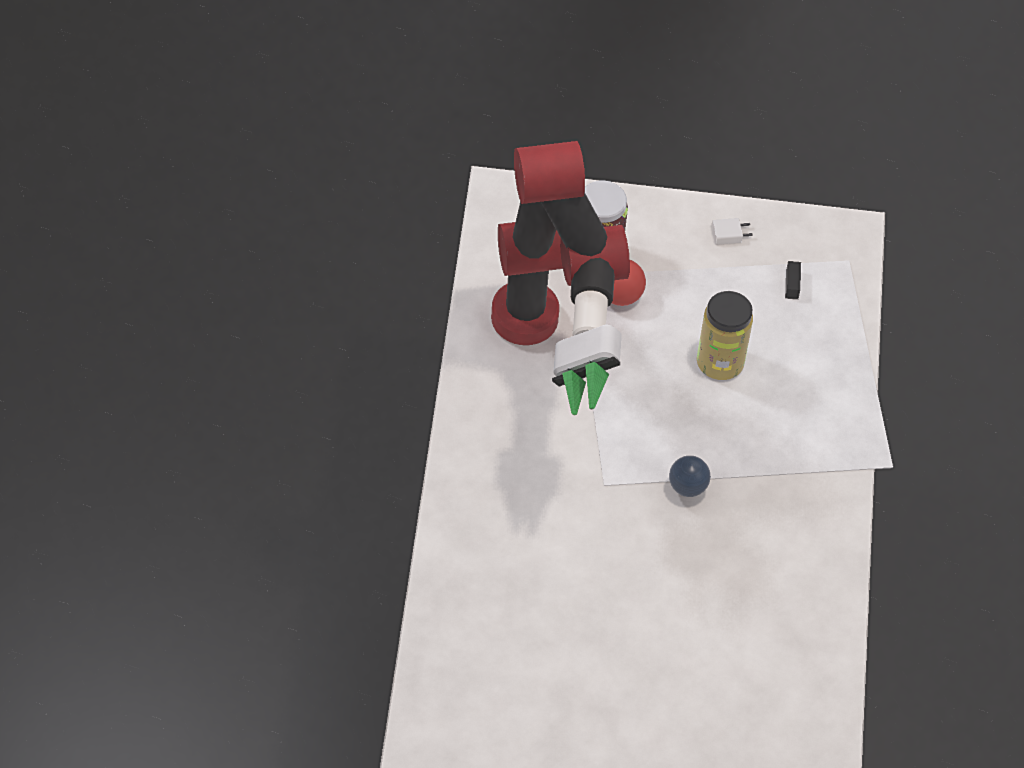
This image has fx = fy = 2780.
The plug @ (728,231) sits 13 feet from the camera.
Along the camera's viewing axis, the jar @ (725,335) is 13 feet out.
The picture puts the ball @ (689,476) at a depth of 12 feet.
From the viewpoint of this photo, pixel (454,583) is 12 feet away.
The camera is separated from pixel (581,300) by 12 feet.
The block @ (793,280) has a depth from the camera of 13 feet.
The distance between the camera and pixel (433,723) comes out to 12 feet.
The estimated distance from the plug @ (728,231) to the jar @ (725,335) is 1 foot.
